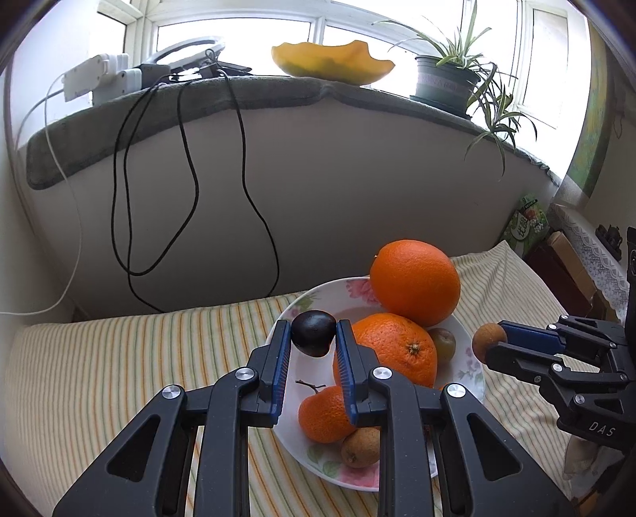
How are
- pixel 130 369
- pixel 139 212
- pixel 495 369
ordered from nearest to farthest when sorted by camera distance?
pixel 495 369, pixel 130 369, pixel 139 212

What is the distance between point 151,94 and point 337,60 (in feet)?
0.74

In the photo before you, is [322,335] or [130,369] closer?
[322,335]

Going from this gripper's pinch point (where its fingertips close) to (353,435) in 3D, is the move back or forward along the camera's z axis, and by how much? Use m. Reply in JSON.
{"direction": "back", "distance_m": 0.018}

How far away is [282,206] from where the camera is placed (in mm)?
334

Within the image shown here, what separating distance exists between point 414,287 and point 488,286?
0.684ft

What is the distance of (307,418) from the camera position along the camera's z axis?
0.380 feet

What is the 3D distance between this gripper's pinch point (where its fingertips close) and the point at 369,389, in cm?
5.9

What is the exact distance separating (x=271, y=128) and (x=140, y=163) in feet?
0.53

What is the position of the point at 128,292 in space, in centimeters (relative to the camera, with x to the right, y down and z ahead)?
(-30.0, 4.6, 31.3)

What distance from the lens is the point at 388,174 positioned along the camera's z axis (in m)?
0.36

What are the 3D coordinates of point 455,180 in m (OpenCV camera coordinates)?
(0.292, -0.172, 0.420)

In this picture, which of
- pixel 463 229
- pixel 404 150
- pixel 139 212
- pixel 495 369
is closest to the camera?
pixel 495 369

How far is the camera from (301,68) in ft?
0.85

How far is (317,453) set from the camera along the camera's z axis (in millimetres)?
114

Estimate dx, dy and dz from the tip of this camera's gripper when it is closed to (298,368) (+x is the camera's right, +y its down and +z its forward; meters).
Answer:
(-0.010, 0.040, 0.035)

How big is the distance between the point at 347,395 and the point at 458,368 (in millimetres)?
151

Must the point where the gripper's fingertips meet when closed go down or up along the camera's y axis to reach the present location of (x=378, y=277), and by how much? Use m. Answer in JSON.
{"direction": "up", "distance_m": 0.025}

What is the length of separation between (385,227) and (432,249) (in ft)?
0.90

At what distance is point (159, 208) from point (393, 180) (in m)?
0.35

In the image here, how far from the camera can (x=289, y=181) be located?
312mm

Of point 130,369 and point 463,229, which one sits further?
point 463,229

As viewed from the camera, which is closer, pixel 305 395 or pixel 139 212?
pixel 305 395

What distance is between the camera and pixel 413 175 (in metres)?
0.38

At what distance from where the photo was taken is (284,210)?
34.0 cm

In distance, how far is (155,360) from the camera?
163mm

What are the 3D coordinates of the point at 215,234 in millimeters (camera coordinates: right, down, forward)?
(-137, -42, 320)
